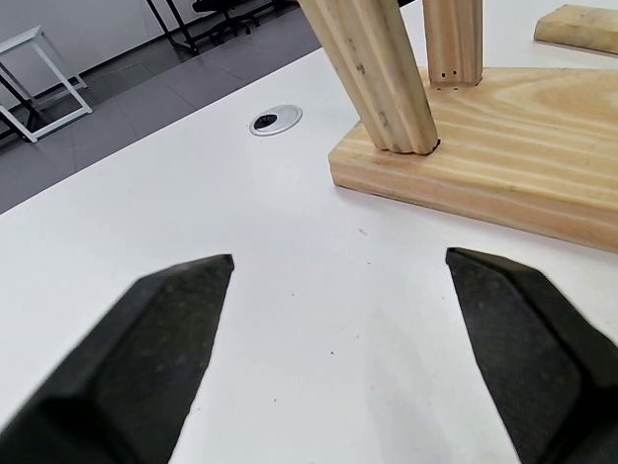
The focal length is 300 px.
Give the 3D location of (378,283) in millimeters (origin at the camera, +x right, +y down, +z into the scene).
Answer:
(42, 32, 180)

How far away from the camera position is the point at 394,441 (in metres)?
0.124

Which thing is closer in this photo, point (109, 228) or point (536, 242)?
point (536, 242)

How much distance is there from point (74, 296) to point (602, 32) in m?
0.526

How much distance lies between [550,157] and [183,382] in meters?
0.213

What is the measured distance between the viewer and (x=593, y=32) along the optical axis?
28.0 centimetres

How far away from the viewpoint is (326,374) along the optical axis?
151 millimetres

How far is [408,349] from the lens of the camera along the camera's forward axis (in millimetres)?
148

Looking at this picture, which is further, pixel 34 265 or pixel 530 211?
pixel 34 265

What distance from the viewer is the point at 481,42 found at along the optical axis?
22.7cm

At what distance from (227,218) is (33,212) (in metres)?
0.272

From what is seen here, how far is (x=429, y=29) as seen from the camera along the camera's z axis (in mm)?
231

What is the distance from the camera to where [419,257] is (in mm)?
185

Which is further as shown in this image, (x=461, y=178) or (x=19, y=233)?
(x=19, y=233)

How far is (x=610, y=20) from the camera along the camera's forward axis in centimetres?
28.2

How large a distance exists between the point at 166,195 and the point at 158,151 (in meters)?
0.104

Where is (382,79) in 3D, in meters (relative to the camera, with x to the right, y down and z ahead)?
(0.042, -0.086, 0.174)
